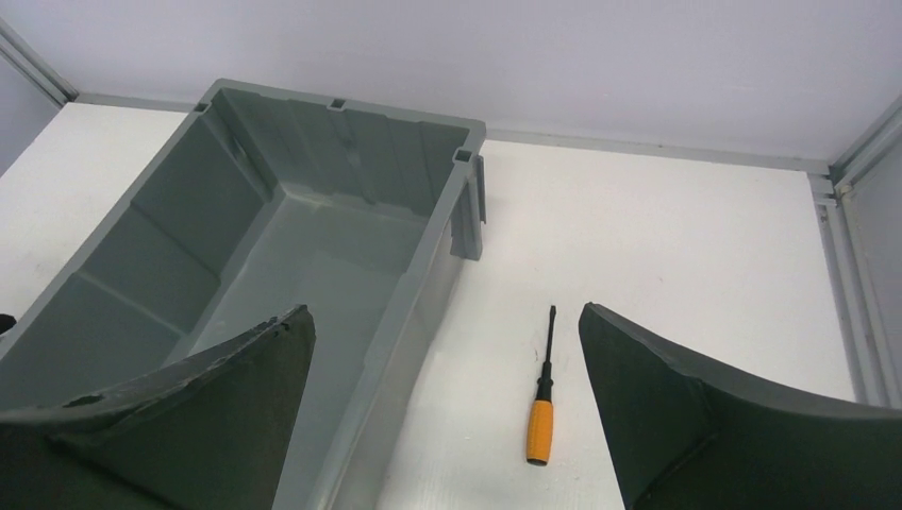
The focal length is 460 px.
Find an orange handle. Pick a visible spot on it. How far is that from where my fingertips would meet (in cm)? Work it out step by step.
Where the fingertips would meet: at (447, 314), depth ≈ 14.9 cm
Orange handle: at (543, 409), depth ≈ 42.2 cm
Ahead = object depth - fingertip depth = 42.2 - 14.9 = 27.3 cm
Right of the fingertips ≈ 8.5 cm
Down from the fingertips ≈ 12.1 cm
Distance = sqrt(ahead^2 + right^2 + down^2) = sqrt(27.3^2 + 8.5^2 + 12.1^2) = 31.0 cm
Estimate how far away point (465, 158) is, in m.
0.395
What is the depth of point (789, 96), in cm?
50.0
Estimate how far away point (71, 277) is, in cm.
36.3
